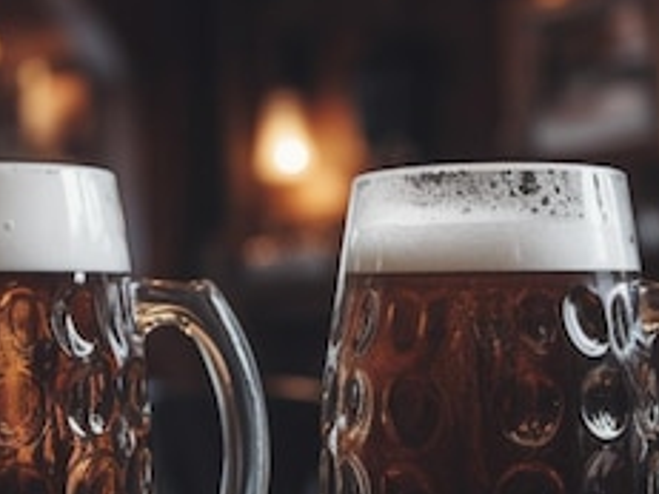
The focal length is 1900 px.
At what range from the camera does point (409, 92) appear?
7066mm

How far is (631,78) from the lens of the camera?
258 inches

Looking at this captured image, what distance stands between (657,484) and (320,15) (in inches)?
276

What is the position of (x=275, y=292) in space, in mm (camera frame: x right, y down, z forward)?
(-205, 173, 7182)

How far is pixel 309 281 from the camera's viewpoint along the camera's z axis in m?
7.04

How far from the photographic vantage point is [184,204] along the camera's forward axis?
8119mm

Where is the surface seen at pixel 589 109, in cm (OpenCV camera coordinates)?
(91, -48, 671)

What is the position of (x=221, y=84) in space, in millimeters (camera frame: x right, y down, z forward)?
(-461, -687, 8097)

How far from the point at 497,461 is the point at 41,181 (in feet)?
0.68

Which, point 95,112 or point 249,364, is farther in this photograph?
point 95,112

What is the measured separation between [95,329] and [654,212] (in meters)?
5.68

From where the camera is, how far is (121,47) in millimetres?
8096

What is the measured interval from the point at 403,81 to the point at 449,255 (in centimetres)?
639

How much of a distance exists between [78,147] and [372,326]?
32.5 feet

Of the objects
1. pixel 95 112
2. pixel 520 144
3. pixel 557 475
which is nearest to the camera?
pixel 557 475

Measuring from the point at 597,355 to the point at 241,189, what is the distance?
7.29m

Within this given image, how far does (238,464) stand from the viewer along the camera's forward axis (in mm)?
738

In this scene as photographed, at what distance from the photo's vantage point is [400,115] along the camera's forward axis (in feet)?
23.2

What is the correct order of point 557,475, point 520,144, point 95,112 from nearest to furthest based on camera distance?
point 557,475
point 520,144
point 95,112

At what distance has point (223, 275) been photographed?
7619 millimetres

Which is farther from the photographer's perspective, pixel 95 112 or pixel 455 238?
pixel 95 112

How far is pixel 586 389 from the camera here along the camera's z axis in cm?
69

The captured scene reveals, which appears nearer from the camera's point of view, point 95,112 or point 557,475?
point 557,475
